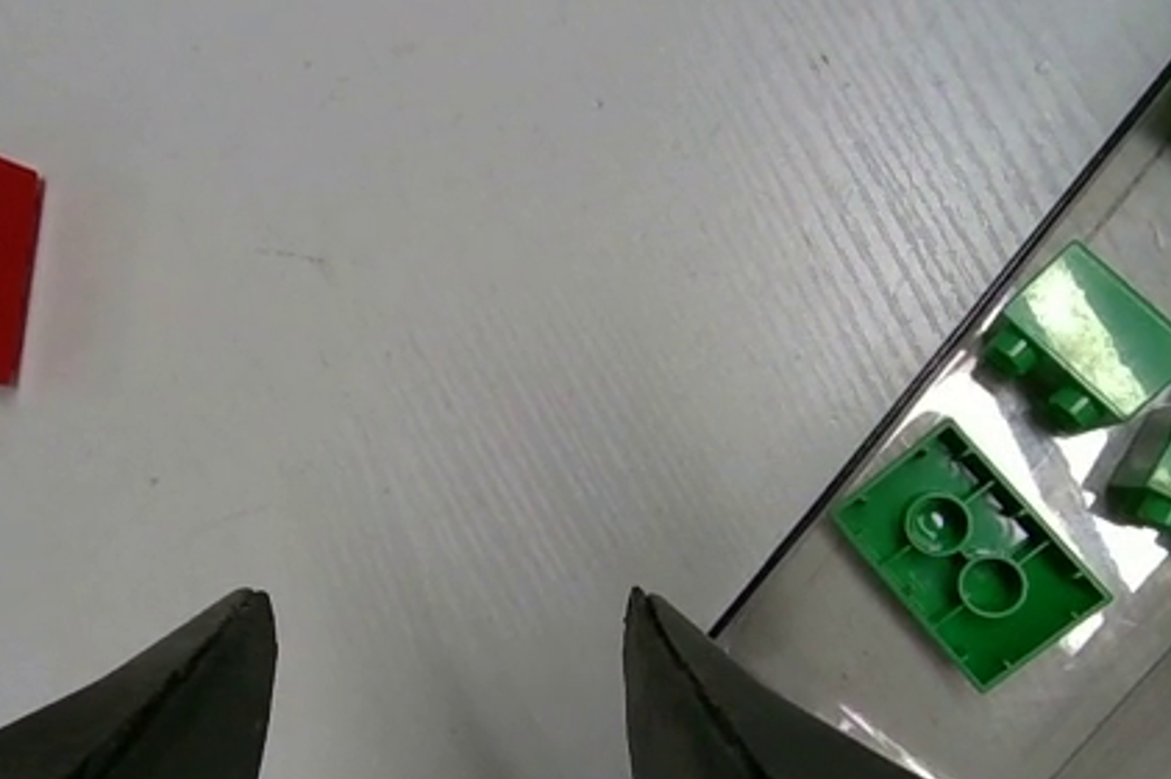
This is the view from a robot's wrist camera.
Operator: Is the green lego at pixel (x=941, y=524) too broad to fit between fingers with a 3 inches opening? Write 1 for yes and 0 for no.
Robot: 0
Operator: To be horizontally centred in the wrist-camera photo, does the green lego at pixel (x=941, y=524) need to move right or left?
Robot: left
